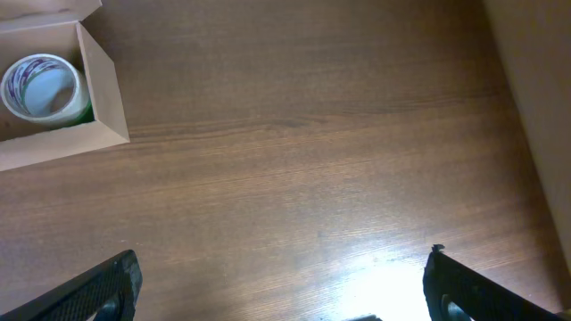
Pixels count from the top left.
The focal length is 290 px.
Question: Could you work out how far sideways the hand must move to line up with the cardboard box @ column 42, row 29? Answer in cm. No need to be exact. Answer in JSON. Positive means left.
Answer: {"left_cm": 30}

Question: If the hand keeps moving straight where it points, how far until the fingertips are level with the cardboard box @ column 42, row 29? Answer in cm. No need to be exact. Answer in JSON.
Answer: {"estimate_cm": 32}

